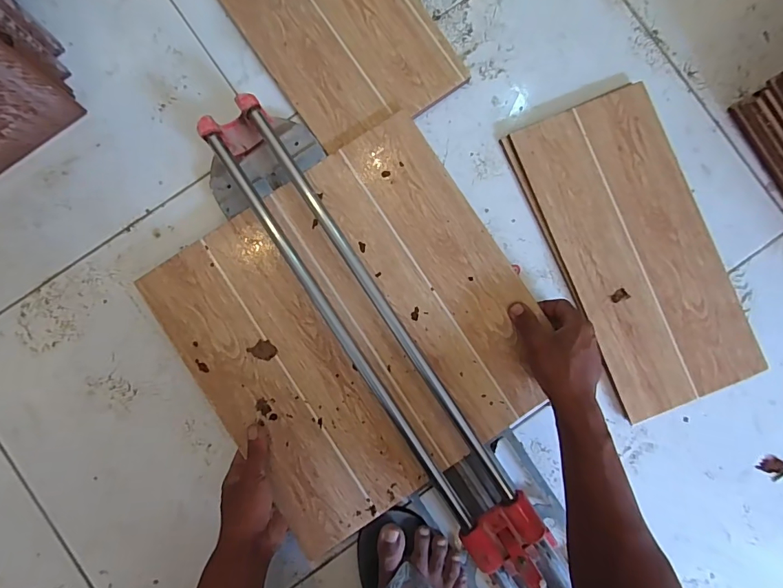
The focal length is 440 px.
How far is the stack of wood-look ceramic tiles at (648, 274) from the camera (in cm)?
56.3
